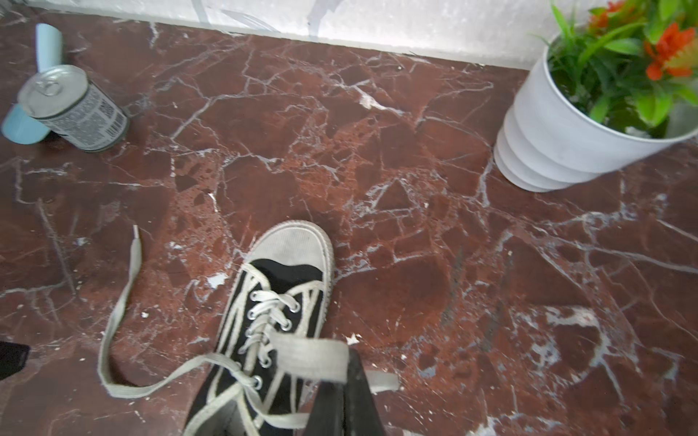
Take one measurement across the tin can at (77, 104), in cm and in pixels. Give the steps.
Real span ≈ 7.0 cm
Endpoints: (58, 134), (92, 82)
Span in the image = sqrt((92 - 58)^2 + (134 - 82)^2) = 62 px
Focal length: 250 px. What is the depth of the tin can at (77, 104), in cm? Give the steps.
Depth = focal length * real span / span in the image = 250 * 7.0 / 62 = 28.2 cm
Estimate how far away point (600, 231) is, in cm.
28.2
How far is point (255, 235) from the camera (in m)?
0.287
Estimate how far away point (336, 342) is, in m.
0.089
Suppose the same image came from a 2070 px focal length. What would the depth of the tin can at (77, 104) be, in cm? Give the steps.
Depth = focal length * real span / span in the image = 2070 * 7.0 / 62 = 233.7 cm
